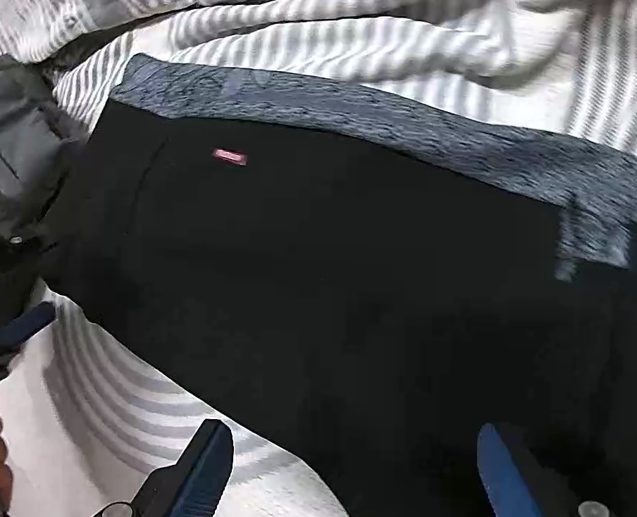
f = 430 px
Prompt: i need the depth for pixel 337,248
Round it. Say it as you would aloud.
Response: Nine inches.

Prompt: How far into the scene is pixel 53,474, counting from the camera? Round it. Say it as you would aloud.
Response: Twelve inches.

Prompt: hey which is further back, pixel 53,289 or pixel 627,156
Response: Pixel 53,289.

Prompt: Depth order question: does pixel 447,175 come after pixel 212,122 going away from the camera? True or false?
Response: False.

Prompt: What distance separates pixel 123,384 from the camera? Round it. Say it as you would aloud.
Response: Ten inches.

